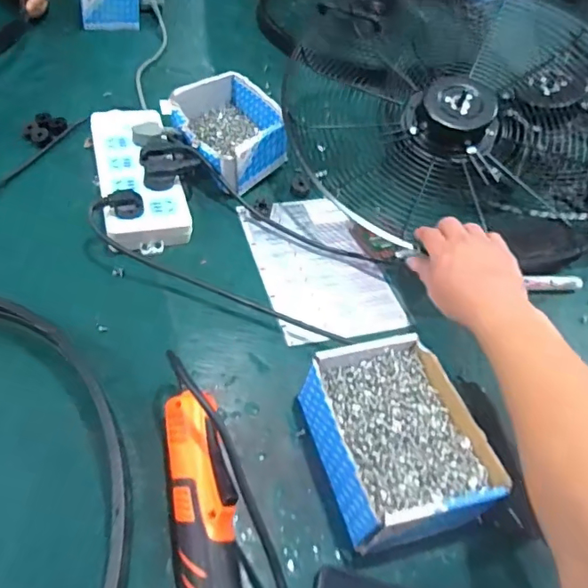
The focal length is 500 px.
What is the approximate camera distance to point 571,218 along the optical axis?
64.0cm

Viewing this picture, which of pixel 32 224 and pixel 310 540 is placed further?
pixel 32 224

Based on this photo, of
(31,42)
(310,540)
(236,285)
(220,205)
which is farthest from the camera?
(31,42)

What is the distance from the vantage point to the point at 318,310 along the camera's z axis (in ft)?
1.846

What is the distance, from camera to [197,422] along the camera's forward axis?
1.336 ft

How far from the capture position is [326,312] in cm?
56.4

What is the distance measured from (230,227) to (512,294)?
0.314m

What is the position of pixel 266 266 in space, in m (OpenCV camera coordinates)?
(-0.036, -0.035, 0.585)

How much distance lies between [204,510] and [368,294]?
0.308 metres

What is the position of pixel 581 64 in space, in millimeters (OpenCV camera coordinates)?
(417, -344, 771)

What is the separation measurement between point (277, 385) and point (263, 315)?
0.257 ft

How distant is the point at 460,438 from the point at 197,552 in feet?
0.718

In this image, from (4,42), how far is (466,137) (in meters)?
0.806

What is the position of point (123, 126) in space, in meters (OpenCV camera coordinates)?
(-0.232, -0.227, 0.628)

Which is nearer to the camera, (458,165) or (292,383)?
(292,383)

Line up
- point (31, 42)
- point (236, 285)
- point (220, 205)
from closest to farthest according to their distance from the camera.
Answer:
point (236, 285)
point (220, 205)
point (31, 42)

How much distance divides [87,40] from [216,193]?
513mm

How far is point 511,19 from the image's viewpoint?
2.712ft

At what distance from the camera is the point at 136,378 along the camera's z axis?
1.537 feet

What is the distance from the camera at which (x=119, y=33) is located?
88.2 cm

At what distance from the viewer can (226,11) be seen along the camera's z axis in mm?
1001

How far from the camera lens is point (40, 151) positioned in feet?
2.121

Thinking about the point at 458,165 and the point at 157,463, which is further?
the point at 458,165
